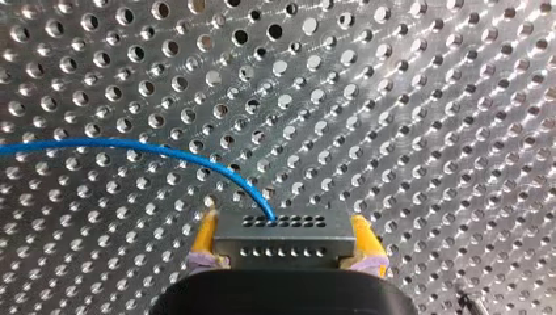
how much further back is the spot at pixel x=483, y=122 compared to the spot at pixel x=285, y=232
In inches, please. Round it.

5 in

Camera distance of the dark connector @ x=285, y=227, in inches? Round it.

5 in

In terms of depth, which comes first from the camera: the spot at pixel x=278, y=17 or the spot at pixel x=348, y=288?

The spot at pixel x=348, y=288

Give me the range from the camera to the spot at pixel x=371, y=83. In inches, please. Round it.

9 in

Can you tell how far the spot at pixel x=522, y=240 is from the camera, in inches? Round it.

11 in

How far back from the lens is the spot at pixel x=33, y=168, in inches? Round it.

10 in

